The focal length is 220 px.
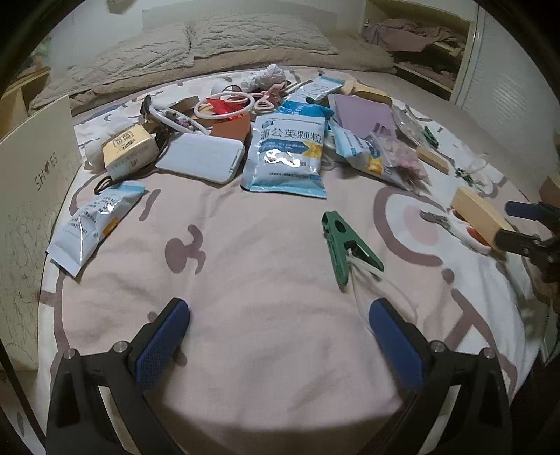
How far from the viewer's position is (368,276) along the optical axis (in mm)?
116

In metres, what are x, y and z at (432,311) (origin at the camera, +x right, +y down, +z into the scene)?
(0.091, 0.042, 0.097)

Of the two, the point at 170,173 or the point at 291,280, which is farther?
the point at 170,173

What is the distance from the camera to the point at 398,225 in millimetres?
144

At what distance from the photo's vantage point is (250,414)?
0.224 ft

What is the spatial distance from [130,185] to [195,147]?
6.5 centimetres

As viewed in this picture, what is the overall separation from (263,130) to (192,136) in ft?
0.211

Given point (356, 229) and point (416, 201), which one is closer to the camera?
point (356, 229)

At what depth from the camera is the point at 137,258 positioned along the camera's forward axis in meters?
0.114

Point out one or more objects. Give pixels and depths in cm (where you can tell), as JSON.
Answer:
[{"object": "green clothes peg", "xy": [345, 245], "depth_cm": 12.1}, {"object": "white case", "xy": [203, 158], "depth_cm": 16.0}, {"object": "cream shoe box", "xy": [35, 196]}, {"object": "large blue sachet", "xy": [287, 154], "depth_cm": 16.2}, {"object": "yellow box", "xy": [128, 149], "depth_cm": 14.5}, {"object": "smaller sachet", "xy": [93, 224], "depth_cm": 11.4}]

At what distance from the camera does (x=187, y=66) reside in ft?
1.695

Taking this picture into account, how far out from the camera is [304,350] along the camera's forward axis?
8.9 centimetres

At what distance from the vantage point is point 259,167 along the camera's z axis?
15.9cm

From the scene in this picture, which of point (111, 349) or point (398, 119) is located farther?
point (398, 119)

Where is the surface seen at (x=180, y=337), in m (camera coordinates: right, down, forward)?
(-0.046, 0.046, 0.087)

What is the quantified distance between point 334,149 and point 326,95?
0.486 feet

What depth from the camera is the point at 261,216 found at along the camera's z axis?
0.141m

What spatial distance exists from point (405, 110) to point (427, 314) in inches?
13.83
